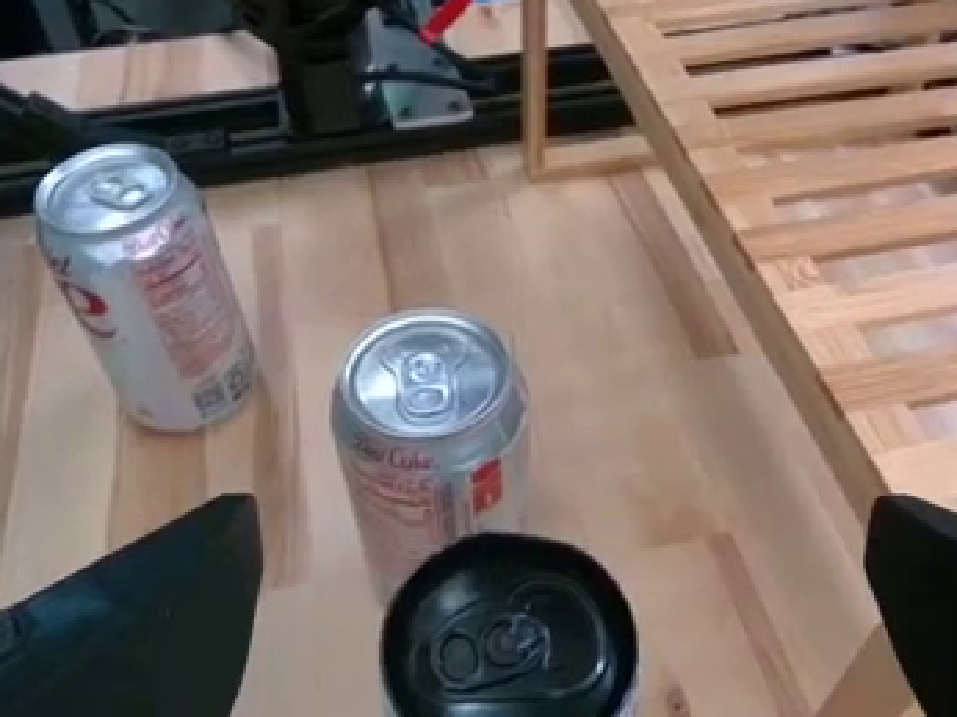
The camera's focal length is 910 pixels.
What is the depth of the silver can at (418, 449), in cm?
29.0
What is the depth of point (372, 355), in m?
0.290
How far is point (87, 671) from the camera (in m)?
0.069
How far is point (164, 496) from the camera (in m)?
0.401
